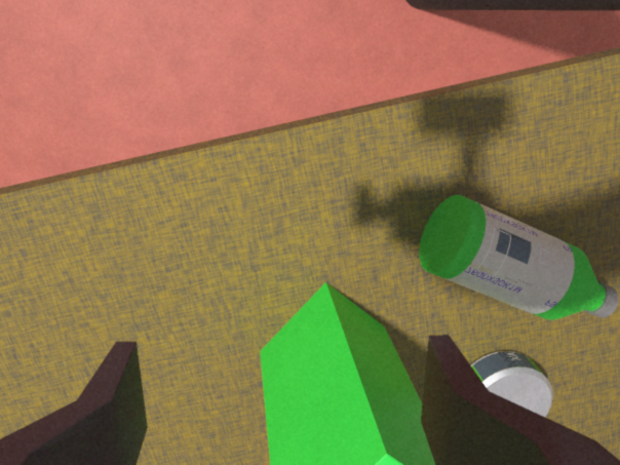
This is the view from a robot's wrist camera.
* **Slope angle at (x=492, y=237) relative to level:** 32 degrees
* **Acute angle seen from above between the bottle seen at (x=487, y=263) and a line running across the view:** 26 degrees
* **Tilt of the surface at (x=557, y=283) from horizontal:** 10 degrees
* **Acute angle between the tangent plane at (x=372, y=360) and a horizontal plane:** 90 degrees
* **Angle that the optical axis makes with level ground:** 67 degrees
